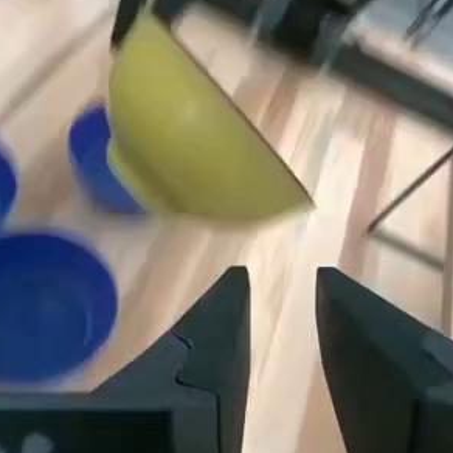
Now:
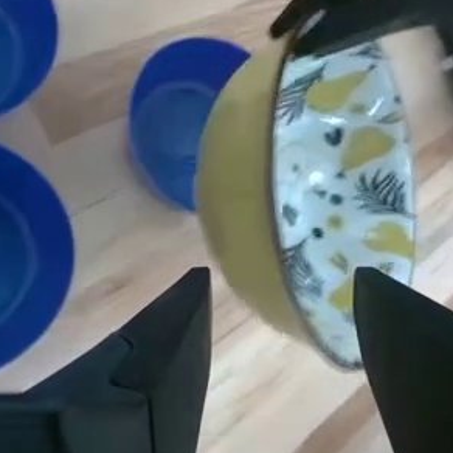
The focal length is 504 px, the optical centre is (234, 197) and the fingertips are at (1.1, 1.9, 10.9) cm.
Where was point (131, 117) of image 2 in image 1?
[81, 176]
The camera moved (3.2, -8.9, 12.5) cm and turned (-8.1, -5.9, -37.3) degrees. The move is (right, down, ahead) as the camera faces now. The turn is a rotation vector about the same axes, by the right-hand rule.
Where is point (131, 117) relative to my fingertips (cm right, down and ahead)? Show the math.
In image 1: (81, 176)
Lens distortion: small
Corrected for the turn = (81, 176) rotated by (8.1, 5.9, 37.3) degrees = (196, 37)
Shift in y = 37 - 117 = -80 px
Pixels from centre = 37 - 197 = -160 px
Depth = (focal length * move down - pixels from centre * move ahead) / shift = (504 * (-8.9) - (-160) * 12.5) / (-80) = (-4485.6 - (-2000)) / (-80) = -2485.6 / (-80) = 31.1 cm
Right of the camera = (x - centre x) * depth / focal length = (131 - 234) * 31.1 / 504 = -6.4 cm
Down from the camera = (y - centre y) * depth / focal length = (117 - 197) * 31.1 / 504 = -4.9 cm
Offset = (right, down, depth) - fingertips = (-6.4, -4.9, 31.1) - (1.1, 1.9, 10.9) = (-7.5, -6.8, 20.2) cm
Between the fingers? no
